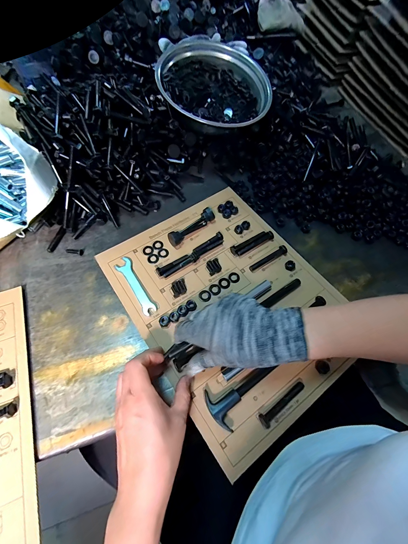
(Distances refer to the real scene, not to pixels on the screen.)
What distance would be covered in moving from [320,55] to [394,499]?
961 millimetres

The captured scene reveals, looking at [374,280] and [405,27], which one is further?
[405,27]

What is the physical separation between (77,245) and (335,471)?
1.583ft

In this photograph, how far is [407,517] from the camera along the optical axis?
0.569 feet

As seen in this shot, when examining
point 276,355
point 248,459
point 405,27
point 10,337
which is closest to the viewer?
point 276,355

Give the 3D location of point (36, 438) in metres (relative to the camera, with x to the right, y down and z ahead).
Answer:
(-0.211, 0.211, 0.316)

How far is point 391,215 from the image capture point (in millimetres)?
468

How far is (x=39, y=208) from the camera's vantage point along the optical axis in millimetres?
398

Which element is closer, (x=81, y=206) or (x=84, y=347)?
(x=84, y=347)

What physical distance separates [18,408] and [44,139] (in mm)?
397

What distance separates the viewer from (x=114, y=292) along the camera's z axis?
0.41 m

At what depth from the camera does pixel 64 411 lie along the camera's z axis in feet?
1.08

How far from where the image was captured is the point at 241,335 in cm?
27.1

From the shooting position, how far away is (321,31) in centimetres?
69.7

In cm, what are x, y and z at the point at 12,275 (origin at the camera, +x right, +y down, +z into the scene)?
(-32.1, 0.5, 41.8)

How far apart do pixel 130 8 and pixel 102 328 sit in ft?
2.54

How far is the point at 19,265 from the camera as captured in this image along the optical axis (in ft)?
1.40

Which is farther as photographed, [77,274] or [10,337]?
[77,274]

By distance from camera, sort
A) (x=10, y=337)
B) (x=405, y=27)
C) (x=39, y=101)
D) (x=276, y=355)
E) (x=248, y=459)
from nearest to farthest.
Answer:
(x=276, y=355) < (x=248, y=459) < (x=10, y=337) < (x=39, y=101) < (x=405, y=27)

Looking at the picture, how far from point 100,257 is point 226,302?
0.25 meters

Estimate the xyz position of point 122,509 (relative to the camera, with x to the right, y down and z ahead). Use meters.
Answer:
(-0.076, 0.221, 0.233)

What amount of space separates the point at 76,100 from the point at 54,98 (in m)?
0.03

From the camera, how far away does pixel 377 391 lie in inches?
38.51
